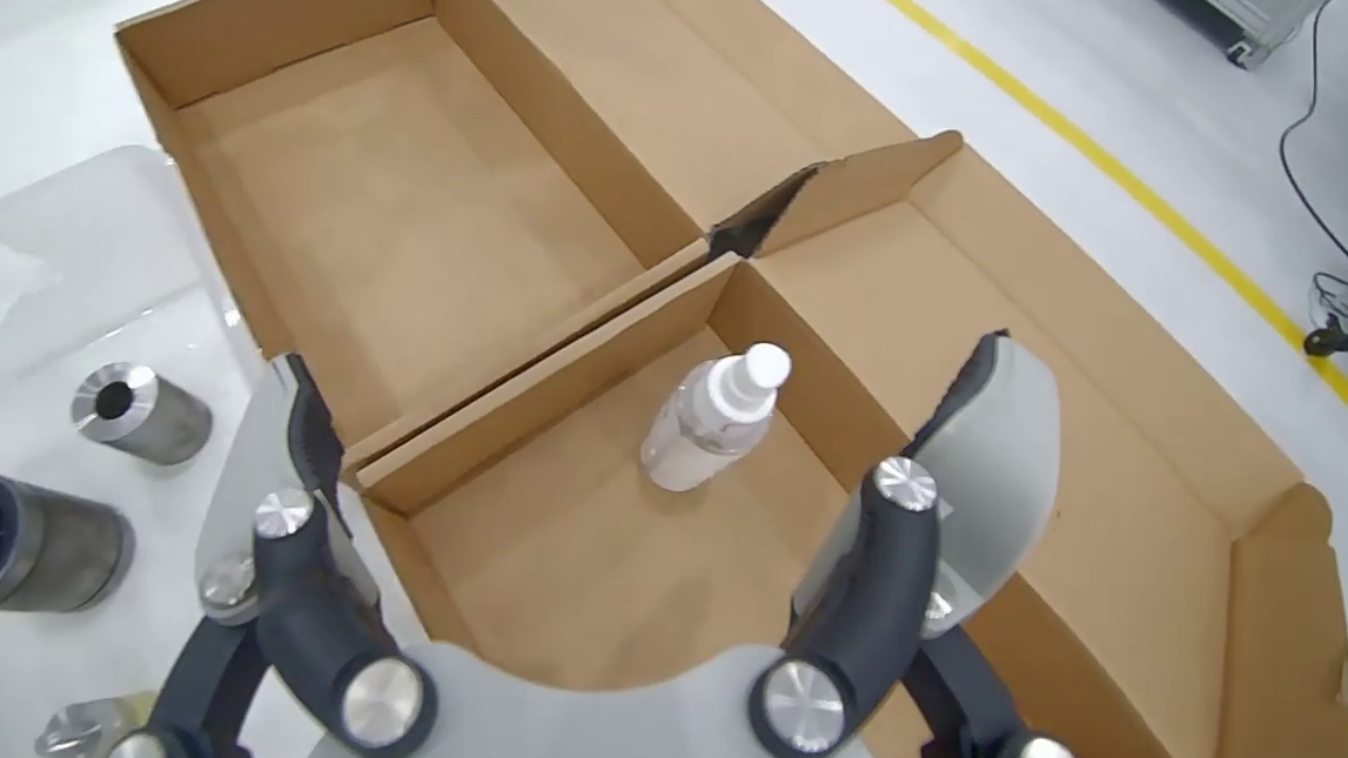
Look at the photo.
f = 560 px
Would the steel sleeve located at [141, 411] make it through a 19 millimeters-wide passage? Reply YES or NO.
=> NO
Find which of the dark bearing located at [17, 541] and the steel sleeve located at [141, 411] lies farther from the camera.
=> the steel sleeve
How far is the small metal fitting located at [81, 730] from me, looking through this camera? [millimeters]
=> around 194 millimeters
